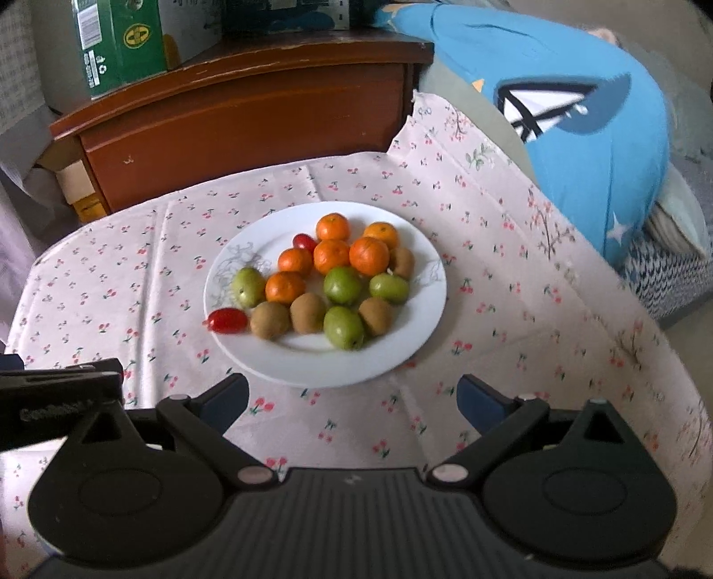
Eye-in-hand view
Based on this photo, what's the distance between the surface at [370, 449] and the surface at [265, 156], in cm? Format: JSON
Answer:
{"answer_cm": 36.7}
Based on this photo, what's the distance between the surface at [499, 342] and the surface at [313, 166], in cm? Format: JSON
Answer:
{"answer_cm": 30.7}
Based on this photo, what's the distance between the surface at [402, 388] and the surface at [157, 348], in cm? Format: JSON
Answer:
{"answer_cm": 19.9}
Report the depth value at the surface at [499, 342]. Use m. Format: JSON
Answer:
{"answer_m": 0.241}
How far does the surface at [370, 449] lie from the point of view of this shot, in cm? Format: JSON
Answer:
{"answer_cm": 19.5}
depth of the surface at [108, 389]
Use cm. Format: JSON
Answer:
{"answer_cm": 9.4}
